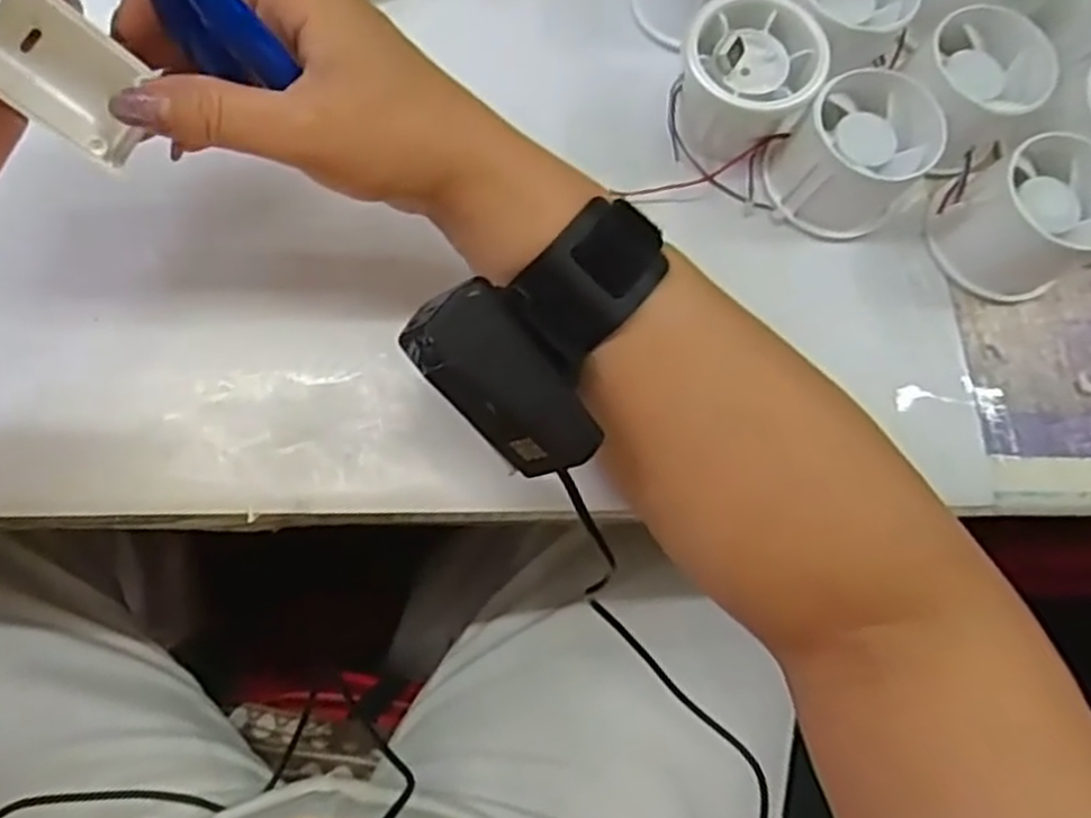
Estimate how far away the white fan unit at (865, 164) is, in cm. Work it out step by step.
Edges: (916, 81), (795, 226)
True span ≈ 7.9 cm
Span in pixels = √((916 - 795)² + (226 - 81)²) = 189 px
Focal length ≈ 850 px
Depth = focal length × true span / span in pixels = 850 × 7.9 / 189 = 35.5 cm
